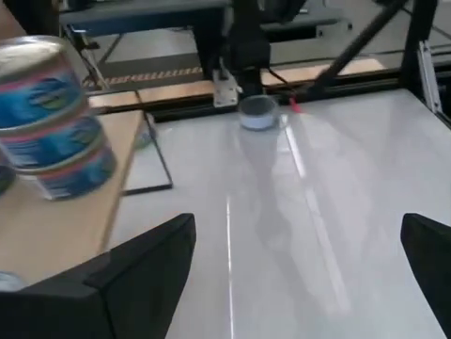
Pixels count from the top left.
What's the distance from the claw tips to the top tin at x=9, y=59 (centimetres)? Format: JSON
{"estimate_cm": 25.7}

